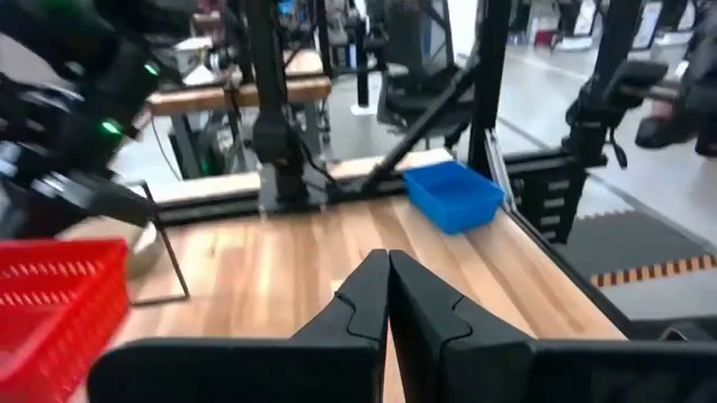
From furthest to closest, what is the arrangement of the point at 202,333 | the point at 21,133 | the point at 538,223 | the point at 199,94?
the point at 199,94 > the point at 538,223 > the point at 202,333 > the point at 21,133

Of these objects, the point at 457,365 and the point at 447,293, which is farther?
the point at 447,293

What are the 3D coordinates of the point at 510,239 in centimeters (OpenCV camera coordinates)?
(23.6, 5.4, 57.3)

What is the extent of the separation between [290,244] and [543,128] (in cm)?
295.0

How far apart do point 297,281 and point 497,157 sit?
1.384 ft

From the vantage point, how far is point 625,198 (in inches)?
89.96

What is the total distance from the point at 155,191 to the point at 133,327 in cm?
37.8

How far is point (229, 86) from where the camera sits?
1.58 metres

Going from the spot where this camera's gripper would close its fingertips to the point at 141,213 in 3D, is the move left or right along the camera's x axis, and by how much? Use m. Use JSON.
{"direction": "left", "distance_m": 0.204}

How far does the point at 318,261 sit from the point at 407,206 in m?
0.21

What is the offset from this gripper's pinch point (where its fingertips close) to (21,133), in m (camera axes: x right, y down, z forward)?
(-0.276, -0.075, 0.172)

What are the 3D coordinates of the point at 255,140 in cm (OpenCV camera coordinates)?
(-17.5, -10.7, 60.4)

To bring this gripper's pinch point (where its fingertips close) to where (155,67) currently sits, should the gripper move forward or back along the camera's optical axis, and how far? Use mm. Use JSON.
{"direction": "forward", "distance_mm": 193}

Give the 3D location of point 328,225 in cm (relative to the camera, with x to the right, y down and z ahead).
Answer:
(-5.6, 3.6, 63.7)

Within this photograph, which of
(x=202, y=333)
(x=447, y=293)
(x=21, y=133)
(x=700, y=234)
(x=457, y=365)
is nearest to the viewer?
(x=457, y=365)

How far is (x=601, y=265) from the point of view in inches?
69.35

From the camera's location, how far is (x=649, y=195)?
2311 millimetres

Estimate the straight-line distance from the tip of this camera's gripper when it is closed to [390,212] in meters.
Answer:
0.55

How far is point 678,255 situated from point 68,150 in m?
2.39

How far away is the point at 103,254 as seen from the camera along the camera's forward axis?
0.29 m

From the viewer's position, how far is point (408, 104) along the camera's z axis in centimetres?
198.9

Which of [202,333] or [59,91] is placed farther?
[202,333]

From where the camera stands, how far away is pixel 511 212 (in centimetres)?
63.4

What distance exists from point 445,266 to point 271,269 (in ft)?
0.84

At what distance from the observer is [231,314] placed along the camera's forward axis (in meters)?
0.47

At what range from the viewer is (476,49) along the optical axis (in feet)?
1.96
